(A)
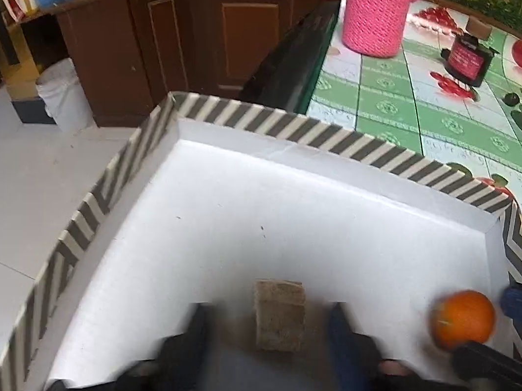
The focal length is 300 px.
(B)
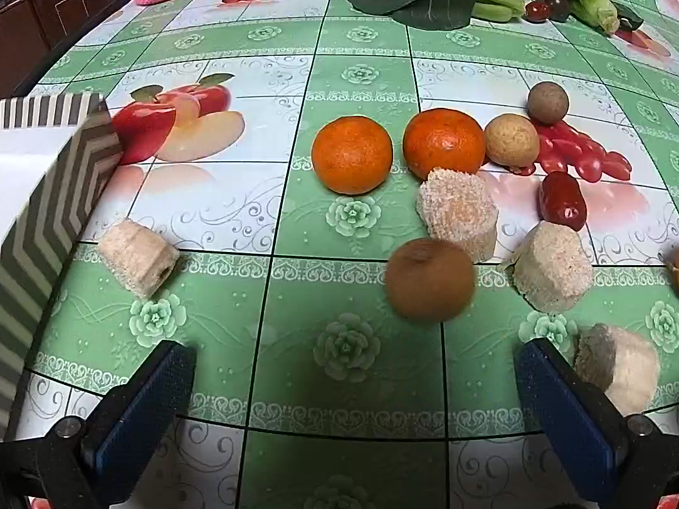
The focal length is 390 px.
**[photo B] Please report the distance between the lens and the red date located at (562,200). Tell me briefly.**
13.0 cm or so.

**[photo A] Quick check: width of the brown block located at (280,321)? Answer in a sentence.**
That'd be about 1.8 cm.

